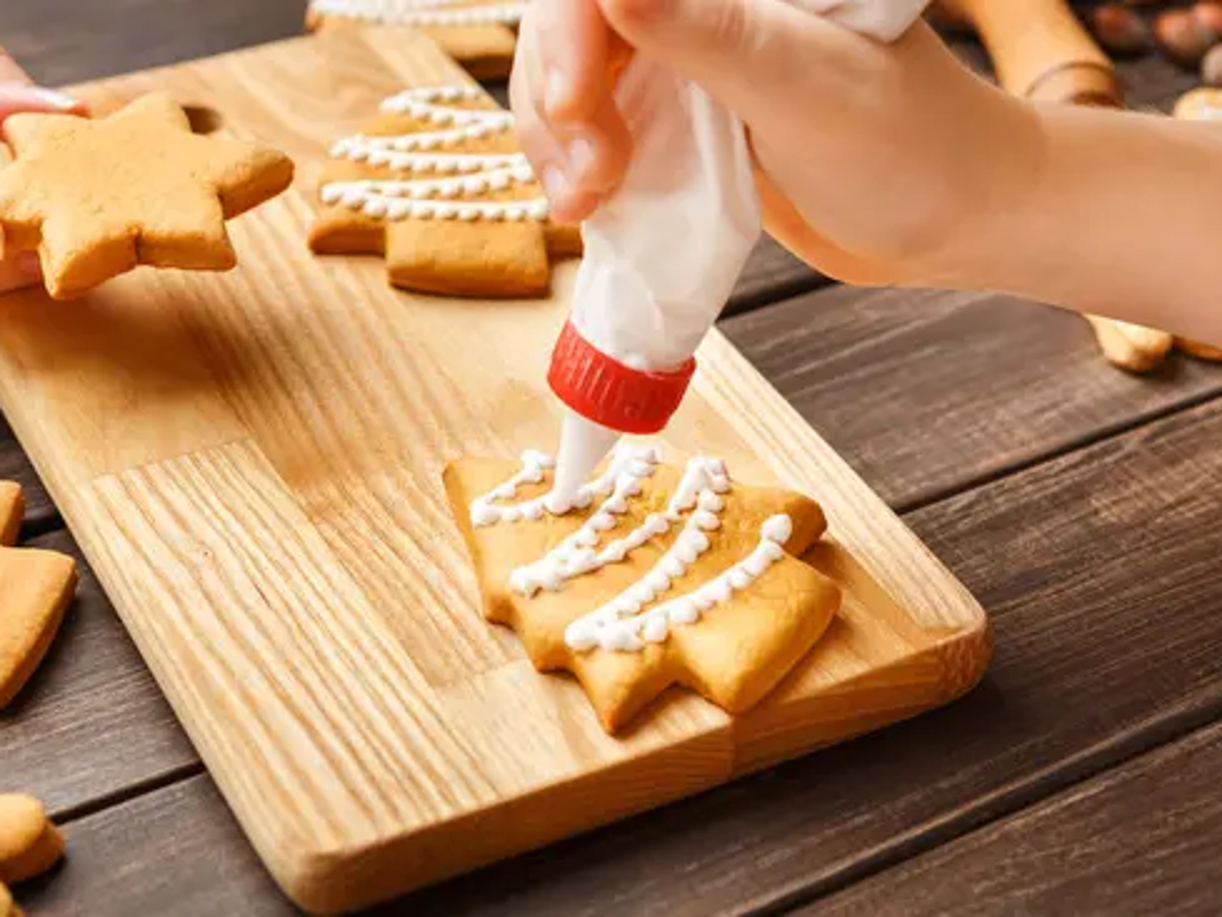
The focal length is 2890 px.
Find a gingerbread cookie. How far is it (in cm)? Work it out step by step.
Pixel: (645, 575)
Opposite edges: (461, 525), (830, 615)
Apparent size = sqrt((830 - 461)^2 + (615 - 525)^2) = 380 px
True size ≈ 7.8 cm
Depth = focal length * true size / apparent size = 2890 * 7.8 / 380 = 59.3 cm
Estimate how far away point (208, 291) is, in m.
0.686
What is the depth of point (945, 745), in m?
0.586
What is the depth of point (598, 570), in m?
0.595
